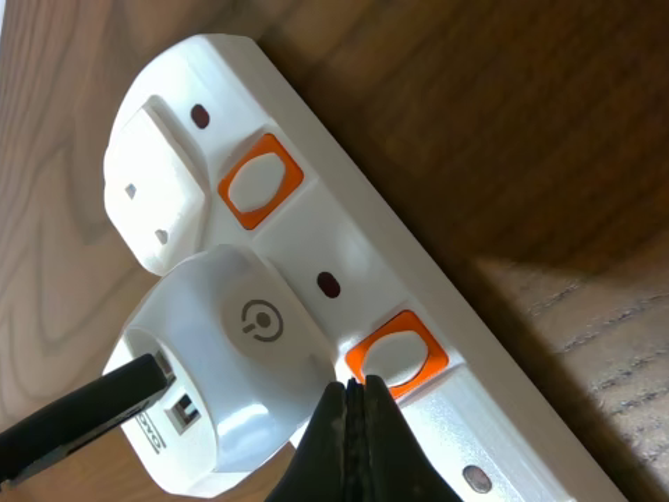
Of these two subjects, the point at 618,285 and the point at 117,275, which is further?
the point at 117,275

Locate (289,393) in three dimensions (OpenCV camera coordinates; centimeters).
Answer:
(-0.9, 2.8, 9.0)

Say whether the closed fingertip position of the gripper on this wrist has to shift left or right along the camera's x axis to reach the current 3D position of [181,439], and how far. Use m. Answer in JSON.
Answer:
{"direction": "left", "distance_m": 0.034}

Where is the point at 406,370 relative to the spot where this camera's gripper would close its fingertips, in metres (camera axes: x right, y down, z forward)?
(0.016, -0.007, 0.010)

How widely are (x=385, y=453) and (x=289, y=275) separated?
0.055m

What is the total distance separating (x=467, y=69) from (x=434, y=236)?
40 mm

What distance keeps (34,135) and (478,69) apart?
0.226 metres

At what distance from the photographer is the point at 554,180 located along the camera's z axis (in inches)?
3.70

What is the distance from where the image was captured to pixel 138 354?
0.322 ft

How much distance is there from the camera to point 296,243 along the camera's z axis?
0.360 feet

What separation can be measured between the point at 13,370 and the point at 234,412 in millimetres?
389

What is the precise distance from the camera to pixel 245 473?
101 mm

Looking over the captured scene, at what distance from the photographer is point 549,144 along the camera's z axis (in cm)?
9.2

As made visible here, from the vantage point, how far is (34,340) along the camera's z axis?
1.054ft

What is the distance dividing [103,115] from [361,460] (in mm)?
175

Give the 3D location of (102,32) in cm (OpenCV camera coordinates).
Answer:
(-8.7, -8.2, 16.8)

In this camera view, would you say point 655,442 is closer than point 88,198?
Yes

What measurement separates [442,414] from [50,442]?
0.078 m

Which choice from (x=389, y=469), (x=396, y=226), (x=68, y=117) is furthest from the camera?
(x=68, y=117)

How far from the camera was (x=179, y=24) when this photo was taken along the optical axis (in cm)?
14.3

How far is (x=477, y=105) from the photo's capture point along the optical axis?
0.322 feet

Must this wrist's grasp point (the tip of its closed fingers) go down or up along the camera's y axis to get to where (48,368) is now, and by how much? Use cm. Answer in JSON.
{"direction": "down", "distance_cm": 5.1}

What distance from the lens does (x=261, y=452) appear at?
95 millimetres

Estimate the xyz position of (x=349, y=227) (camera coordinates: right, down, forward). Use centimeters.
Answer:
(0.3, -0.5, 10.5)

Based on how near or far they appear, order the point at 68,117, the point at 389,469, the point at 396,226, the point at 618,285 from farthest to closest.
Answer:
the point at 68,117 > the point at 396,226 > the point at 618,285 > the point at 389,469

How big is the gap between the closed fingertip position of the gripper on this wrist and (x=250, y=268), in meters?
0.036

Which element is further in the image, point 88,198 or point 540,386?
point 88,198
